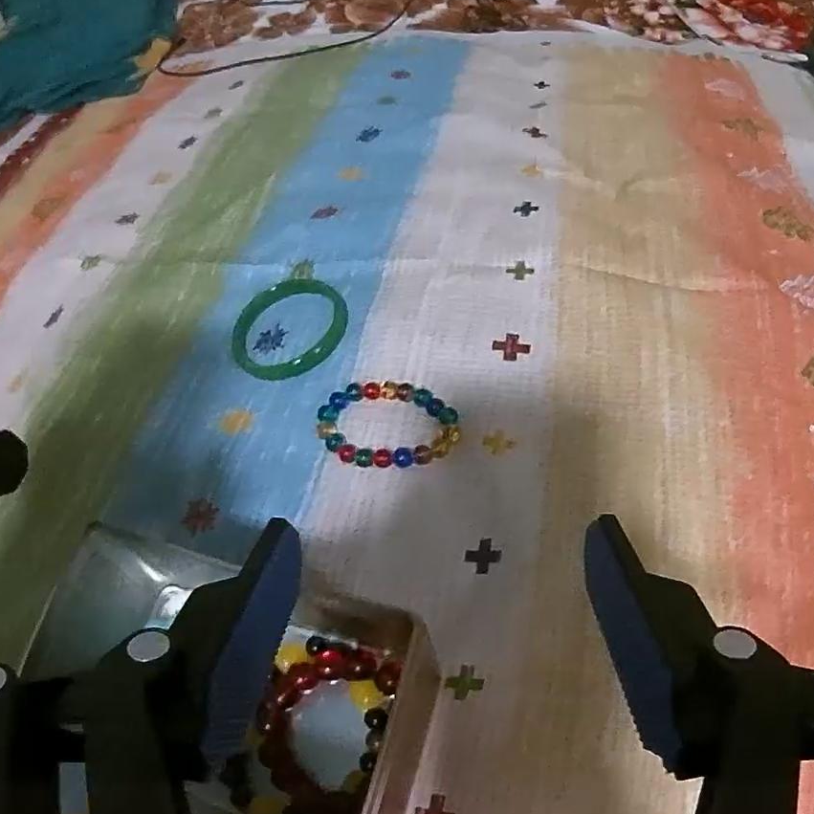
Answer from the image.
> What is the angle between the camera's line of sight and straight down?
approx. 35°
